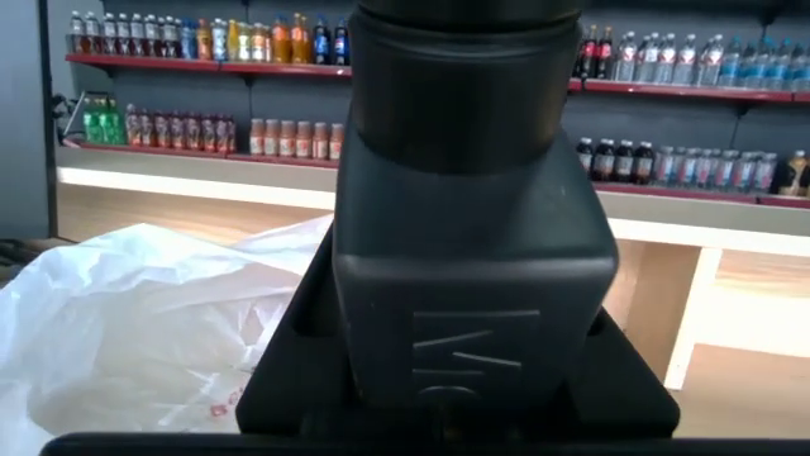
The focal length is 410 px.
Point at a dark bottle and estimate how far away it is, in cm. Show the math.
Pixel: (623, 170)
Endpoints: (622, 181), (626, 139)
Size in the image = √((626 − 622)² + (181 − 139)²) = 42 px
Physical size ≈ 16.1 cm
Distance from the camera = focal length × physical size ÷ size in the image = 410 × 16.1 ÷ 42 = 157.2 cm
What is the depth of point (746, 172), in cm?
143.9
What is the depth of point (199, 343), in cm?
41.4
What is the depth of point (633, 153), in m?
1.55
